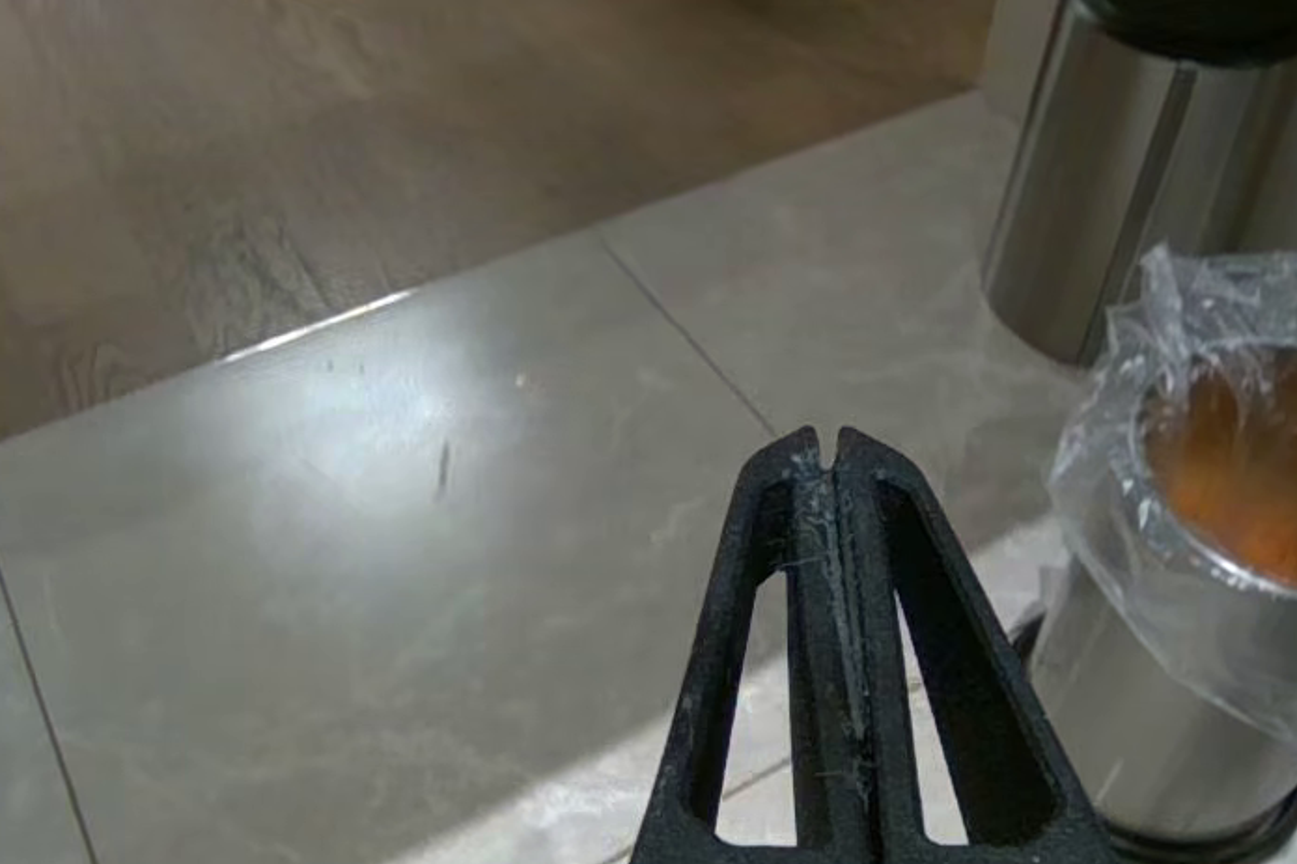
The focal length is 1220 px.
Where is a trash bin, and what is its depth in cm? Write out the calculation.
Position in the image: (1191, 17)
Edge pixels: (1030, 102), (1250, 195)
Span in the image = √((1250 − 1030)² + (195 − 102)²) = 239 px
Physical span ≈ 19.7 cm
Distance from the camera = focal length × physical span ÷ span in the image = 1220 × 19.7 ÷ 239 = 100.6 cm
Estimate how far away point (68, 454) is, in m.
1.034
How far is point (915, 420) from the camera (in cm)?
108.4
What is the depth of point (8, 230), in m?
1.230
